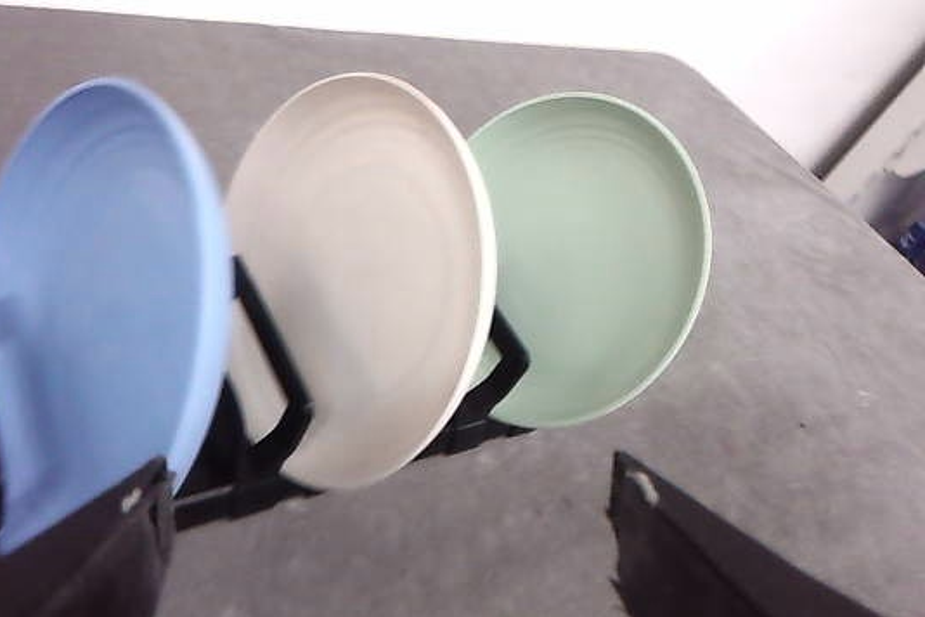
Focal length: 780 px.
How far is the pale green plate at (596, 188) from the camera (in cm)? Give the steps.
Real span ≈ 18.7 cm
Edge pixels: (582, 94), (610, 410)
Span in pixels = √((610 − 582)² + (410 − 94)²) = 317 px
Distance = focal length × real span / span in pixels = 780 × 18.7 / 317 = 46.0 cm
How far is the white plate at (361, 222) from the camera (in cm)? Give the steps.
Real span ≈ 19.7 cm
Edge pixels: (329, 78), (412, 456)
Span in pixels = √((412 − 329)² + (456 − 78)²) = 387 px
Distance = focal length × real span / span in pixels = 780 × 19.7 / 387 = 39.7 cm
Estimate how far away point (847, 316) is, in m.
0.764
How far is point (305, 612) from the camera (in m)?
0.384
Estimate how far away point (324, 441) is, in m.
0.407
